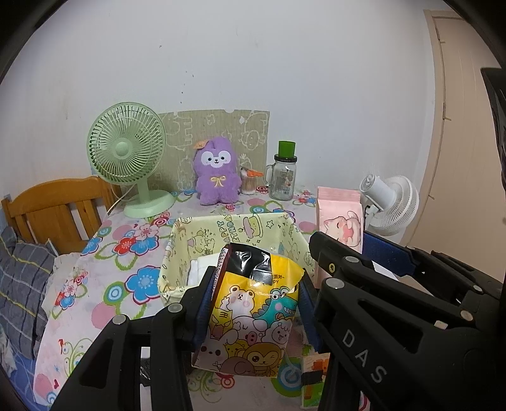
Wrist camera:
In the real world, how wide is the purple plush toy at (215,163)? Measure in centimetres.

roughly 12.6 centimetres

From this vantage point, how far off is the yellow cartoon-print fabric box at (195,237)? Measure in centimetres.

roughly 32.7 centimetres

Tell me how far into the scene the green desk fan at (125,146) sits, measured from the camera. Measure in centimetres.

roughly 35.5 centimetres

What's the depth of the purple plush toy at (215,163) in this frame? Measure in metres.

roughly 0.562 metres

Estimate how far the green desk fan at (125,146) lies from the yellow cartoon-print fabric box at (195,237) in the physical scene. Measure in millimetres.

roughly 284 millimetres

